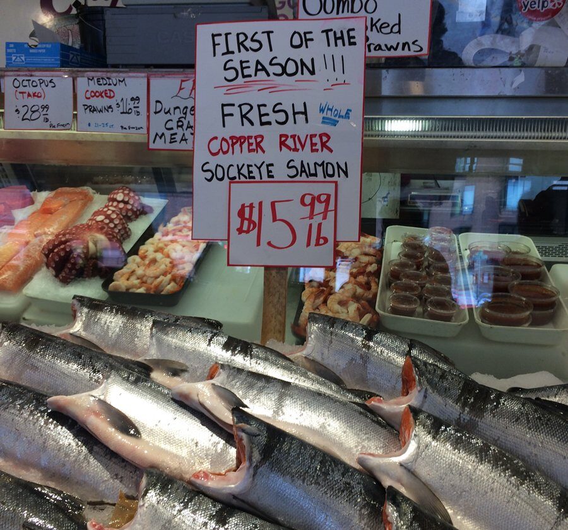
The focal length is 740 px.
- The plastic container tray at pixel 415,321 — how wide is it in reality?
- 0.22 metres
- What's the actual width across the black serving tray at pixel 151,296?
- 0.22 metres
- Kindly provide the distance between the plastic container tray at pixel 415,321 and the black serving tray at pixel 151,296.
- 0.66 metres
